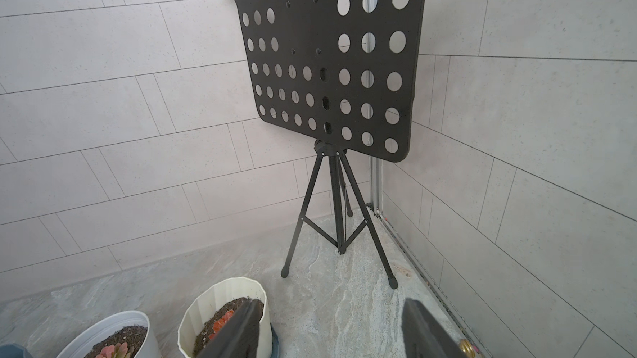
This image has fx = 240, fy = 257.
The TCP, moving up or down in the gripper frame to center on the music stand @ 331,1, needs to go 13.8 centimetres up.
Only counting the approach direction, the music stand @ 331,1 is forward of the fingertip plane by 34.8 centimetres.
